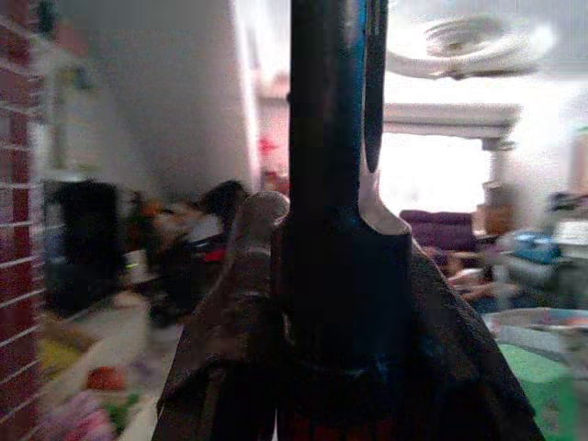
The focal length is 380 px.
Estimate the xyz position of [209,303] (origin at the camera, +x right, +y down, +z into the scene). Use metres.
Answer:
(-0.015, 0.015, 0.065)

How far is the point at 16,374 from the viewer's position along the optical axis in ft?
1.543

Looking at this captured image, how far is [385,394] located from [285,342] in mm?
17

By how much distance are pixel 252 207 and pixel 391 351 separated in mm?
51

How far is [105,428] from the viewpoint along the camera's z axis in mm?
846

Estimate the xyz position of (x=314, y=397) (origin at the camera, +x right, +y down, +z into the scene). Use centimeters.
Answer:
(0.3, 2.8, 5.9)

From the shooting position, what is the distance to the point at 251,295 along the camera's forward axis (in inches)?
2.50

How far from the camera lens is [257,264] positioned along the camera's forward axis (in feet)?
0.225

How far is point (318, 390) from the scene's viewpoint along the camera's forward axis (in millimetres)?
59

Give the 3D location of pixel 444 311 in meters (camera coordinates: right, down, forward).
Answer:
(0.024, 0.015, 0.062)

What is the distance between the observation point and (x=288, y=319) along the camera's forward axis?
0.198ft

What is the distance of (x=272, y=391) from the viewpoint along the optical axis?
5.8cm

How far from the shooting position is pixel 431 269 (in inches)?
2.74

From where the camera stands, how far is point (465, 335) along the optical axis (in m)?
0.059
